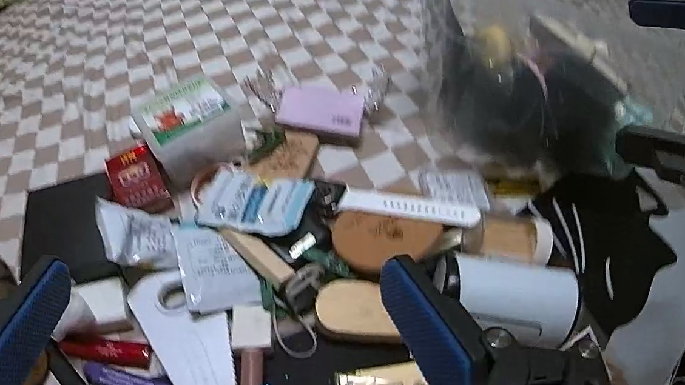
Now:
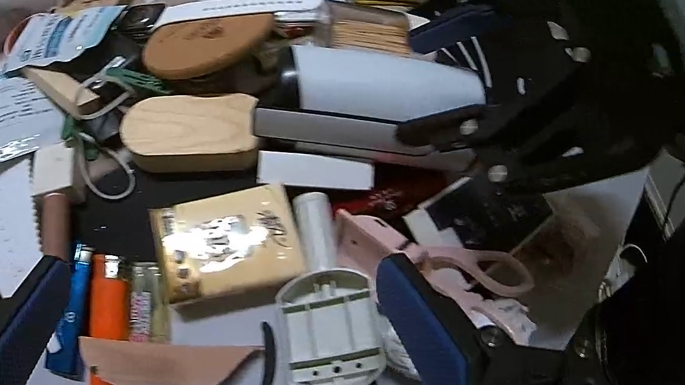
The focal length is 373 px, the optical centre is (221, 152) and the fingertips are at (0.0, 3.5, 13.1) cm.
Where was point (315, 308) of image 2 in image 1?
out of view
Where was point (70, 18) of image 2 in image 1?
[265, 186]
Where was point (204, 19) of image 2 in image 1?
[384, 215]
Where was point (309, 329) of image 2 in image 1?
out of view
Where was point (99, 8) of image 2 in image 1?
[290, 181]
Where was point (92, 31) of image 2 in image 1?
[289, 208]
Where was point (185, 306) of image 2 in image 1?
out of view
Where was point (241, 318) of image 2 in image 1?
out of view
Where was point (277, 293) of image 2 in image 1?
out of view
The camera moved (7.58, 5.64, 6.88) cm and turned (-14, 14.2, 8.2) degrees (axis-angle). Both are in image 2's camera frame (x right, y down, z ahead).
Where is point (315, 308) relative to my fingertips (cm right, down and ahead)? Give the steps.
In image 1: out of view, so can't triangulate
Depth by eye ≈ 17.0 cm
Right of the camera ≈ 4.7 cm
Down from the camera ≈ 7.8 cm
From the fingertips = (right, down, depth) - fingertips = (4.7, 7.8, 17.0) - (0.0, 3.5, 13.1) = (4.7, 4.3, 3.9) cm
Would the fingertips close on that exact spot? no
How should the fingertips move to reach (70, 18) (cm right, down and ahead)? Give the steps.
In image 1: (265, 186)
Lens distortion: too large to triangulate
Depth by eye ≈ 27.2 cm
Right of the camera ≈ -12.3 cm
Down from the camera ≈ -10.9 cm
From the fingertips = (right, down, depth) - fingertips = (-12.3, -10.9, 27.2) - (0.0, 3.5, 13.1) = (-12.3, -14.4, 14.1) cm
Would the fingertips close on that exact spot? no
